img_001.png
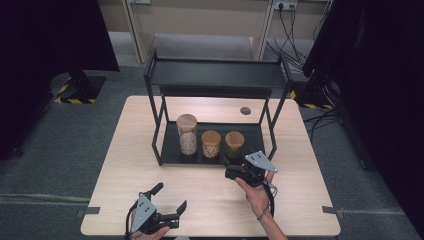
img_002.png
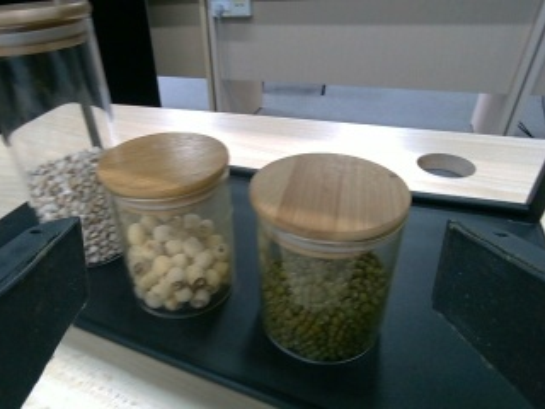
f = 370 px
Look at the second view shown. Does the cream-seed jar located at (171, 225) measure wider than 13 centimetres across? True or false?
false
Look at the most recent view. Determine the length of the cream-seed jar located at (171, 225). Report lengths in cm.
11.2
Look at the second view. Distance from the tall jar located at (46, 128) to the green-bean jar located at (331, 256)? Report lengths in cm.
17.8
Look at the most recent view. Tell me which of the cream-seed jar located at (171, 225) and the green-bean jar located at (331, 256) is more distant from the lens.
cream-seed jar
